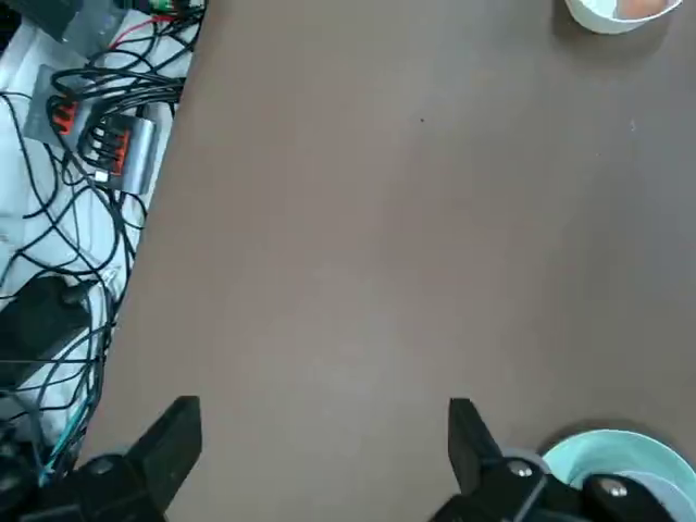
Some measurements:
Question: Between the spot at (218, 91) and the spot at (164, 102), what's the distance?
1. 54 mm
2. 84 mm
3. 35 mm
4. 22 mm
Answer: 2.

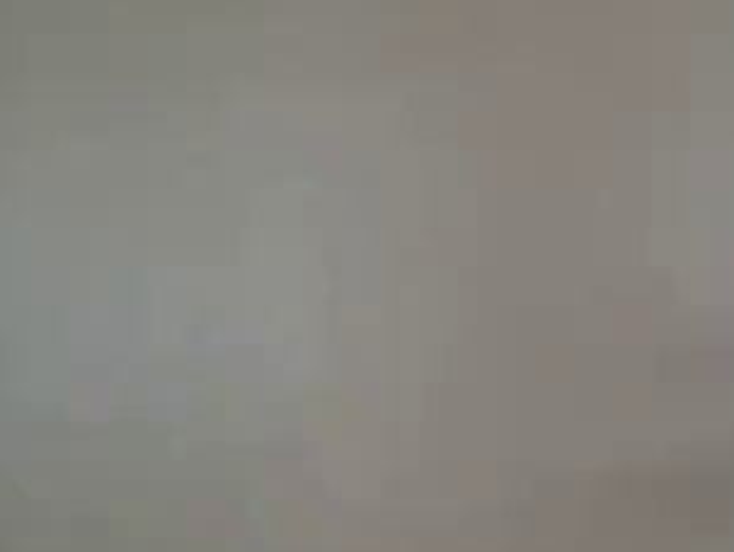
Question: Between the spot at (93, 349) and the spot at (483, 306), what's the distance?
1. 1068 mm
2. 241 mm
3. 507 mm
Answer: 2.

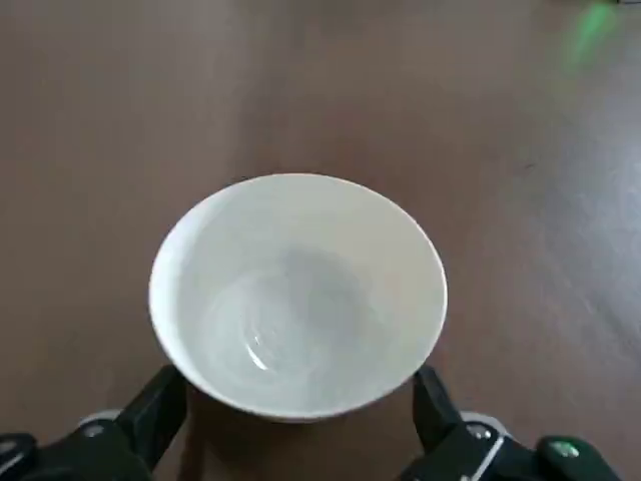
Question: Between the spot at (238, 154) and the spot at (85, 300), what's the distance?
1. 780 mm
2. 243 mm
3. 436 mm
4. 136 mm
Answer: 4.

